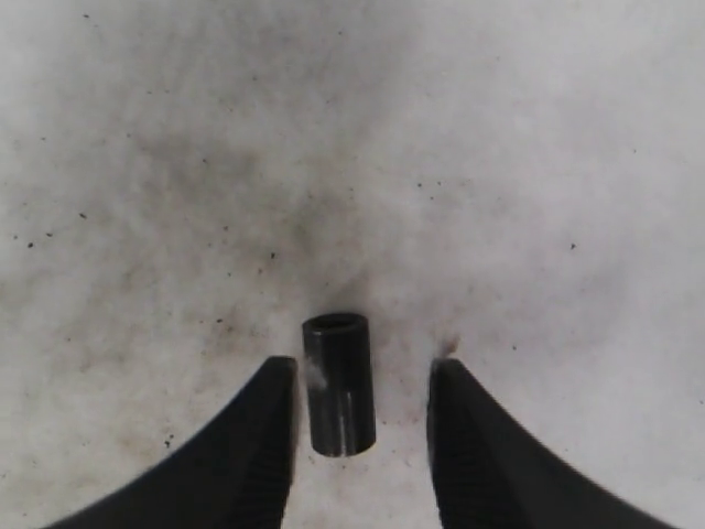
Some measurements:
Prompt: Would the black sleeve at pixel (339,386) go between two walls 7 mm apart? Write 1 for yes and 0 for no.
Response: 0

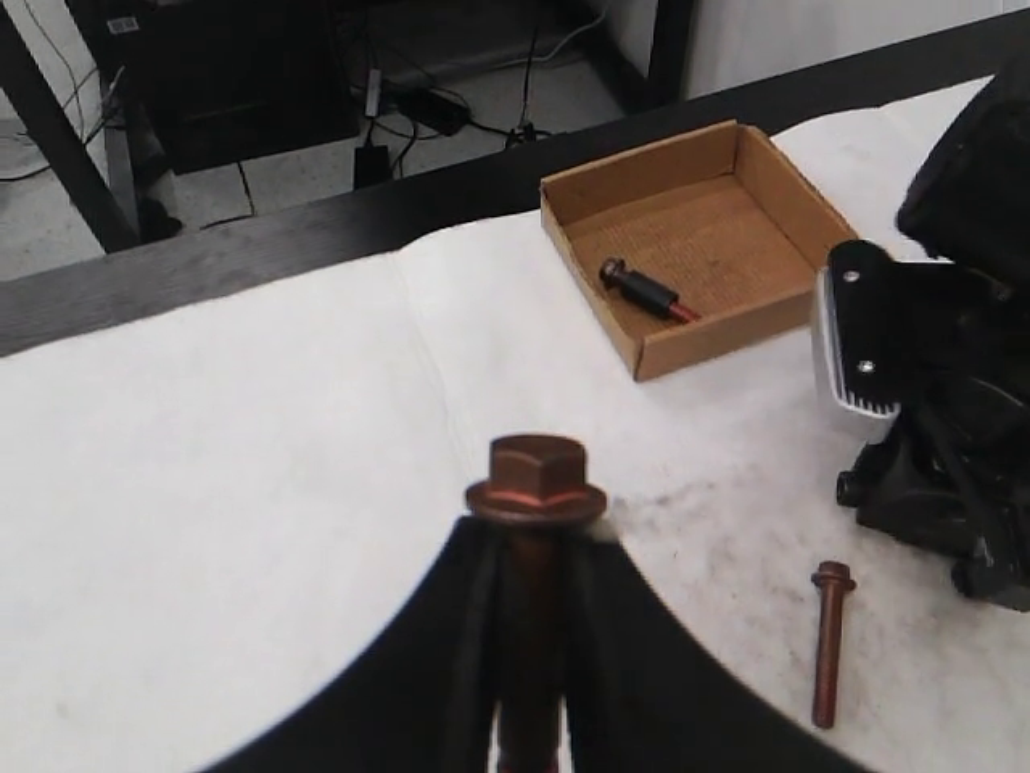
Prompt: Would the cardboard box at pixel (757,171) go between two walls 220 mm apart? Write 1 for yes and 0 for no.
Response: 1

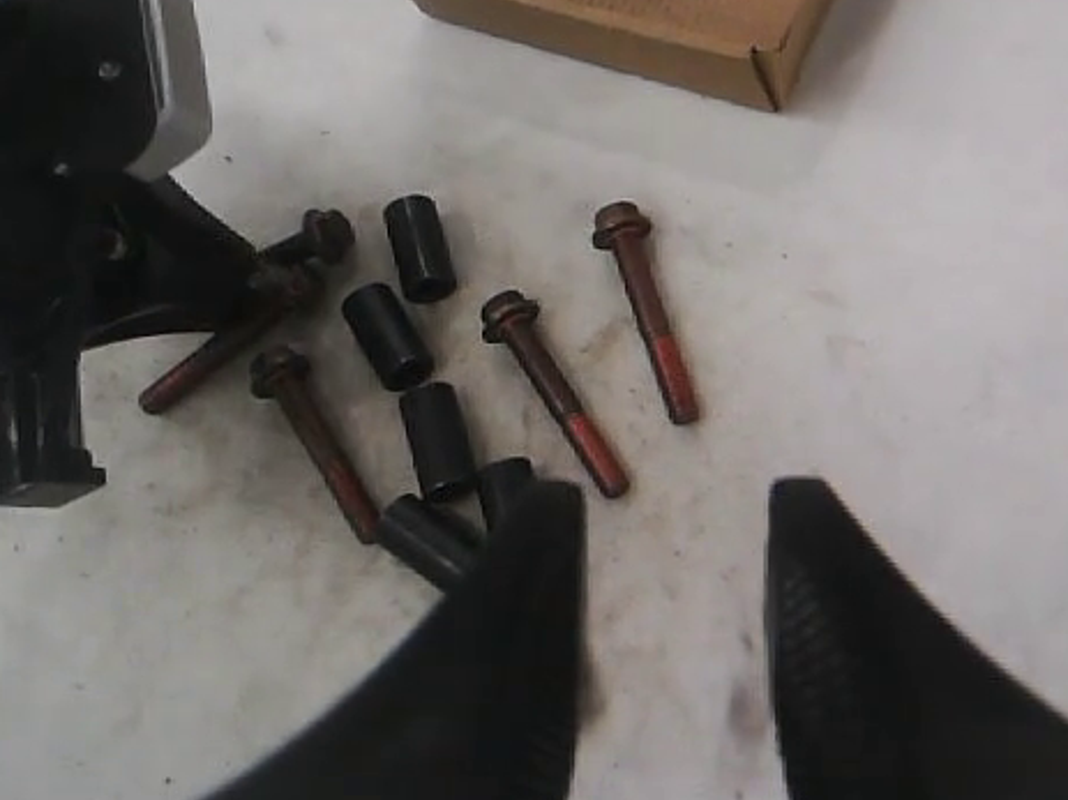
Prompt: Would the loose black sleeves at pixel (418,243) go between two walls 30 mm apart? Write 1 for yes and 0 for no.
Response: 1

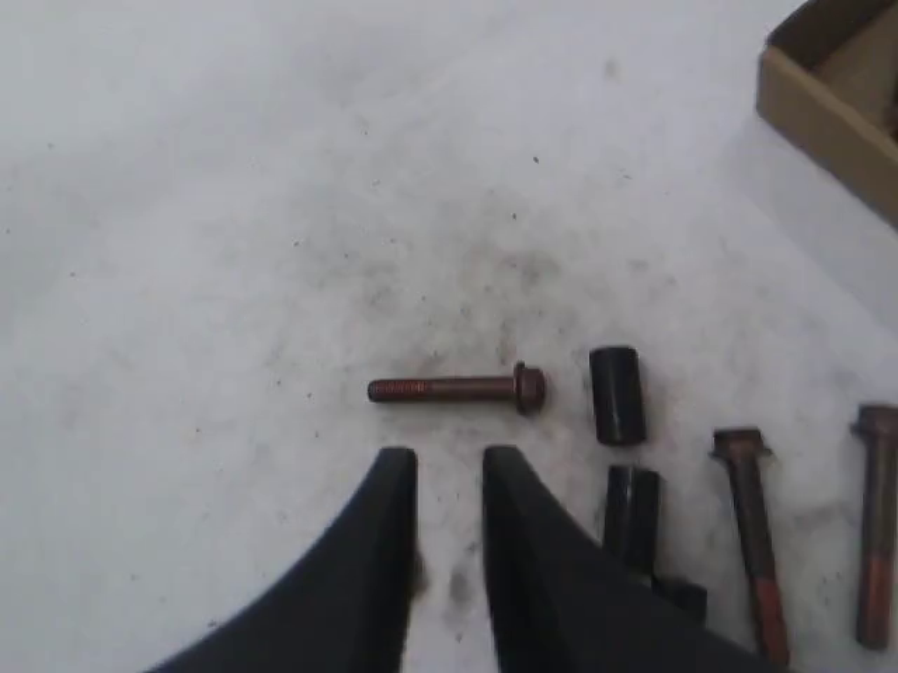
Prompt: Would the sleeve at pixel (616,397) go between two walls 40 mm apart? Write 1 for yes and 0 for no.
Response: 1

